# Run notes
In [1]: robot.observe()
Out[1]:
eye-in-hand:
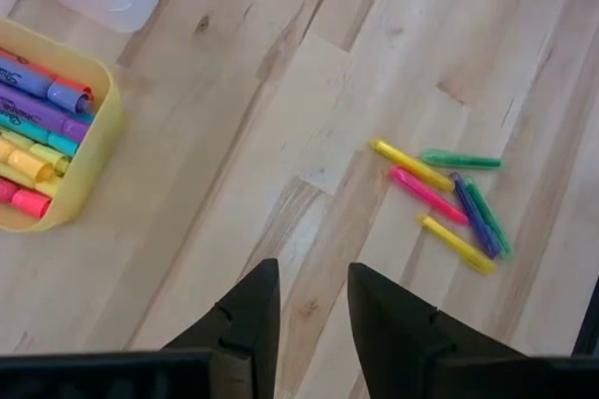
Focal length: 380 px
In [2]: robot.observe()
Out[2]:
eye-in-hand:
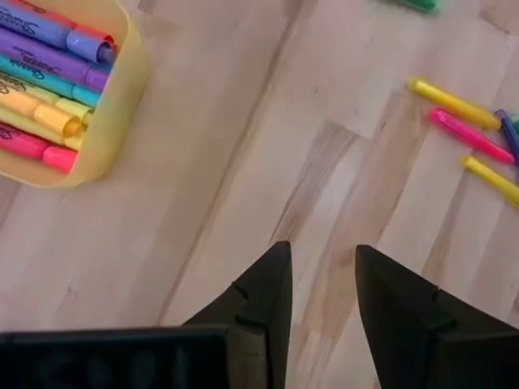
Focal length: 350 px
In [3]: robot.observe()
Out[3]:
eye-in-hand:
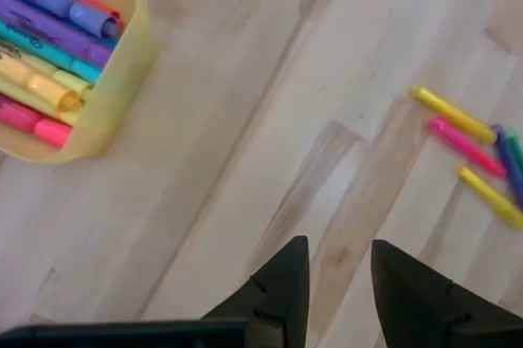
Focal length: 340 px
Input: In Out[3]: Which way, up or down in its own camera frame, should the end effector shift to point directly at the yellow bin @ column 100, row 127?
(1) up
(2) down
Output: 1
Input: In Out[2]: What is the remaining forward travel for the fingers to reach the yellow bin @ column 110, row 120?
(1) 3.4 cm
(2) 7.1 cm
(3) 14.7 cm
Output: 3
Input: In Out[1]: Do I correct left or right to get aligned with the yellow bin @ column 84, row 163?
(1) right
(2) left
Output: 2
